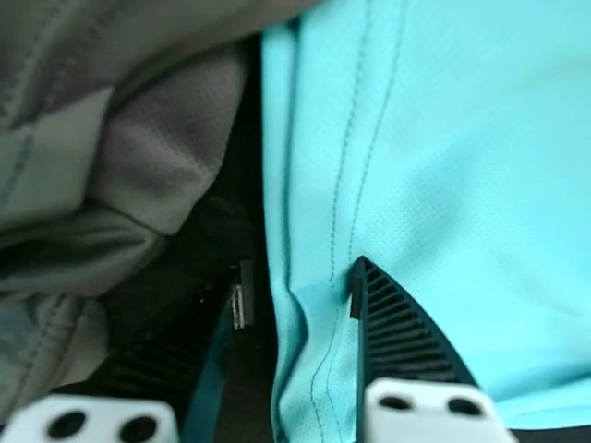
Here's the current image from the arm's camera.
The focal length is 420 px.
### In this photo, does the point at (267, 398) lie less than 9 in from the point the shot was taken from? (yes/no)
yes

### What's the camera's distance to the point at (193, 379)? Round it. Tell me briefly.
I'd say 3 in.

### Now determine: the point at (161, 364) or the point at (440, 310), which is farther from the camera? Tell me briefly.
The point at (440, 310), I'd say.

### Which one is farther, camera-wise: the point at (136, 383) or the point at (259, 246)? Tell me briefly.
I'd go with the point at (259, 246).

### Estimate depth: the point at (404, 256). Round it. Tell me briefly.
I'd estimate 5 in.

